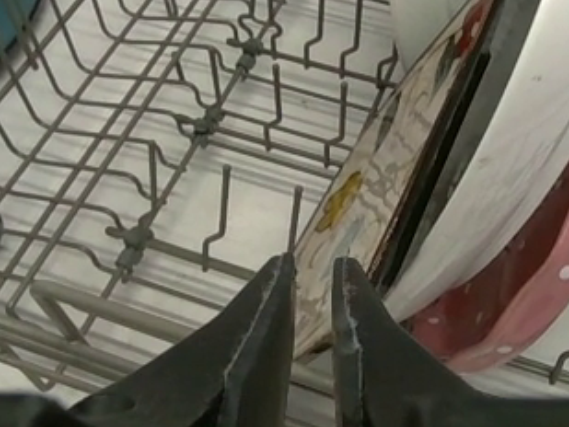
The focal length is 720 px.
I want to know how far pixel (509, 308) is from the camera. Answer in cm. 29.9 centimeters
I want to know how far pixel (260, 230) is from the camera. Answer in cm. 50.3 centimeters
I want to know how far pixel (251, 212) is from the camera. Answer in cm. 51.2 centimeters
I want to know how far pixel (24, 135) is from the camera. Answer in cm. 57.5 centimeters
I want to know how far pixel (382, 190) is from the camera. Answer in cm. 34.4 centimeters
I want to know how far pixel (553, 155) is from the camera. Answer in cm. 22.7 centimeters
